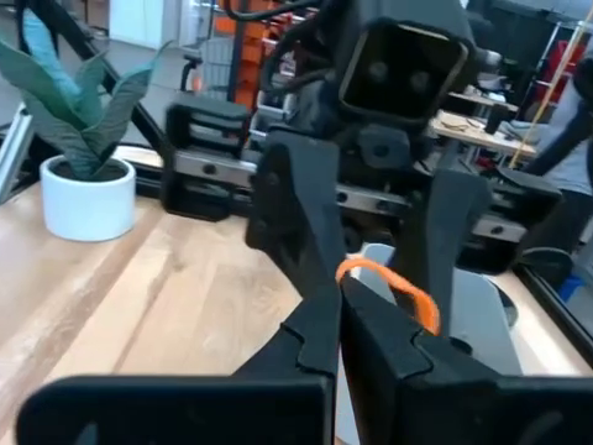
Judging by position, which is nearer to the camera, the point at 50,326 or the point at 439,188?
the point at 439,188

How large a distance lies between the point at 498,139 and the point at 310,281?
2395 millimetres

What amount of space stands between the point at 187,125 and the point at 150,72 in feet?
0.820

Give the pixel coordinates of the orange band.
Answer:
(426, 308)

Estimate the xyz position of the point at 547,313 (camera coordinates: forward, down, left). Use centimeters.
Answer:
(53.6, 12.3, -34.1)

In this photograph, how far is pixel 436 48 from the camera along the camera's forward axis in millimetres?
161

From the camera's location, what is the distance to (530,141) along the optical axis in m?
2.227

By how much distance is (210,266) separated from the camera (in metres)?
0.468

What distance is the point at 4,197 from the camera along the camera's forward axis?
495mm

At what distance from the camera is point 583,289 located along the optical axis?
8.321 feet

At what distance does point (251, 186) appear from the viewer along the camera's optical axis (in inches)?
7.13

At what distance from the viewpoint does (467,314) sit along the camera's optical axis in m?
0.418

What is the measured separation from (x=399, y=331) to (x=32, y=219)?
524 mm

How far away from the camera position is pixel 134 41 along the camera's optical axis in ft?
15.850

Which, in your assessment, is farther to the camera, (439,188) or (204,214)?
(204,214)

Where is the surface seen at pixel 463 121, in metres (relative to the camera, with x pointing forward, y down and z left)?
(2.463, -0.623, -1.036)

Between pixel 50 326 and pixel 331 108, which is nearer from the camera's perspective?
pixel 331 108

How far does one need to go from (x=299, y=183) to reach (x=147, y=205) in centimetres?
45.6
